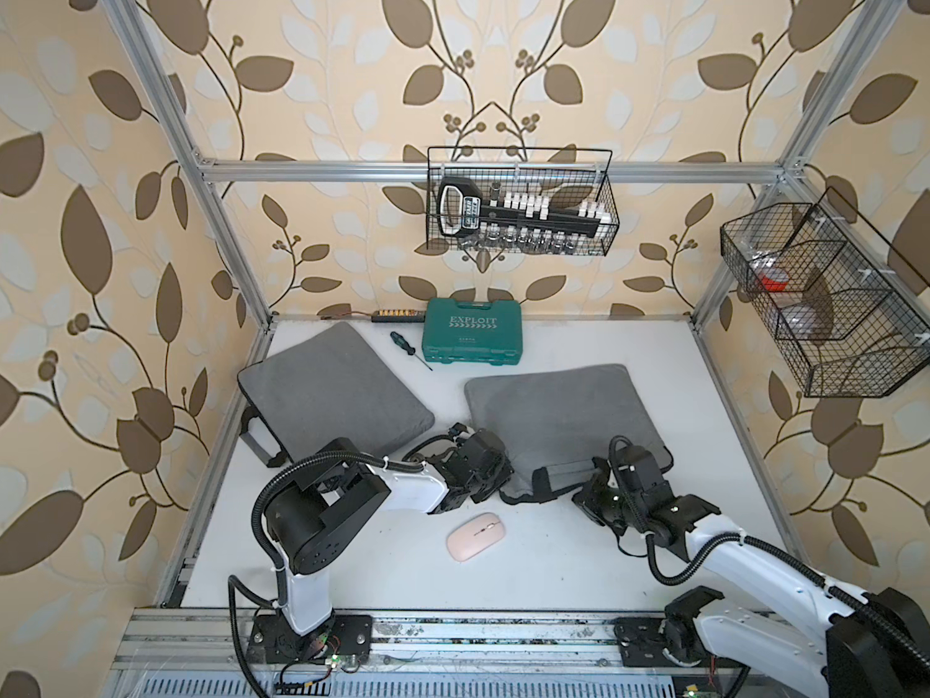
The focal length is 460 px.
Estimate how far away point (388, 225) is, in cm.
104.9
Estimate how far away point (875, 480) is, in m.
0.75
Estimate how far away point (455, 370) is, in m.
1.12
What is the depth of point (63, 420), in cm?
64.5
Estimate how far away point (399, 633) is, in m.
0.76
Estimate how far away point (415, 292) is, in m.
1.21
